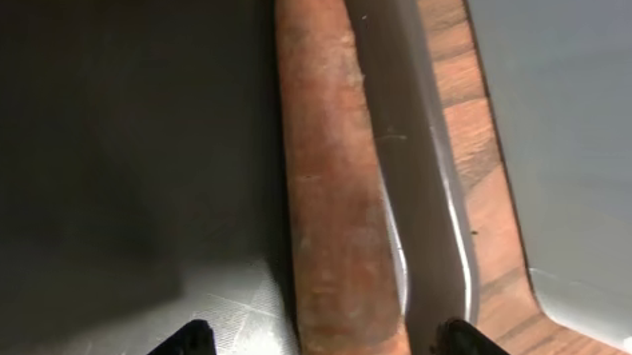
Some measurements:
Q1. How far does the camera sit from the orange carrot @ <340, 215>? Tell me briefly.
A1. Close to 9.6 centimetres.

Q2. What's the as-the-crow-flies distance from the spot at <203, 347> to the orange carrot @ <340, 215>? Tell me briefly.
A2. Somewhere around 4.0 centimetres.

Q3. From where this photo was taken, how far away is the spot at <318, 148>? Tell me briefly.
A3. 9.5 centimetres or so.

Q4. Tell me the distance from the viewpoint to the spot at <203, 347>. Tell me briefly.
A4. Depth: 9.1 centimetres.

